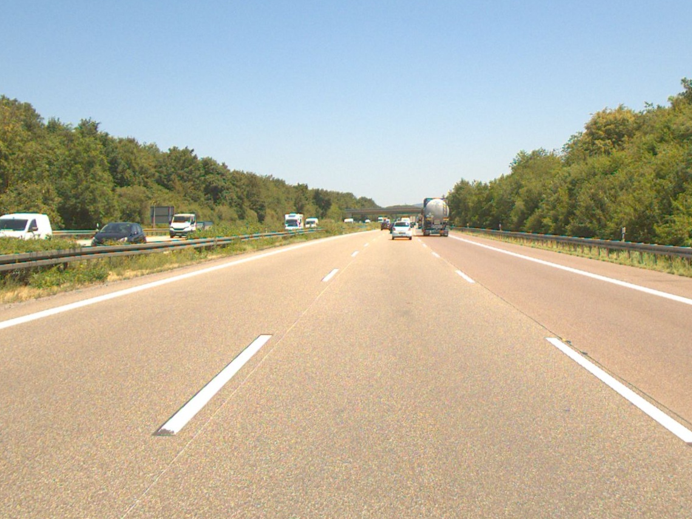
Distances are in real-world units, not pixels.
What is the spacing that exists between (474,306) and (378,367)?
762 centimetres

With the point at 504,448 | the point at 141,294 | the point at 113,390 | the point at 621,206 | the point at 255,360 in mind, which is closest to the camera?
the point at 504,448

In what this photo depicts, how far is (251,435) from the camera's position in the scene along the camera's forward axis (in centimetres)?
704

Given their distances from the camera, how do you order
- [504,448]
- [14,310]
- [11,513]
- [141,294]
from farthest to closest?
[141,294]
[14,310]
[504,448]
[11,513]

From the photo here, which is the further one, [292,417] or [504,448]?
[292,417]

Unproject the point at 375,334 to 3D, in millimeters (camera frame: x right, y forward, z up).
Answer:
(401, 13273, -957)

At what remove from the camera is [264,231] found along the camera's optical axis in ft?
198

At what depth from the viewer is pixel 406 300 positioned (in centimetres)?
1901

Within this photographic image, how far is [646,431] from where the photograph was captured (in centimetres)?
713

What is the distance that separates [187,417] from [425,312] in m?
8.99

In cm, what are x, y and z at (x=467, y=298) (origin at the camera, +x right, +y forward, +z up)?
(239, 1926, -74)

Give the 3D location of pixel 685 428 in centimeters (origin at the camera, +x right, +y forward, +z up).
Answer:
(253, 722, -121)

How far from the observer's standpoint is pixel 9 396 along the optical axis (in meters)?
8.60

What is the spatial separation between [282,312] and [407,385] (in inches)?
289

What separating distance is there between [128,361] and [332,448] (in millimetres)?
4538

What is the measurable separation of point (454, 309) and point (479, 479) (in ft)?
36.3

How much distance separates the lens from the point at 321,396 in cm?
860

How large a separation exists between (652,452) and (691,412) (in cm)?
156

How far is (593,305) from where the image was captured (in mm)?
17913

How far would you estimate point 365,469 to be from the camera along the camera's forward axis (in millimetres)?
6084

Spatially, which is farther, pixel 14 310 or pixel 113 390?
pixel 14 310

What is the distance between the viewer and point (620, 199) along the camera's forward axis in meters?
61.1
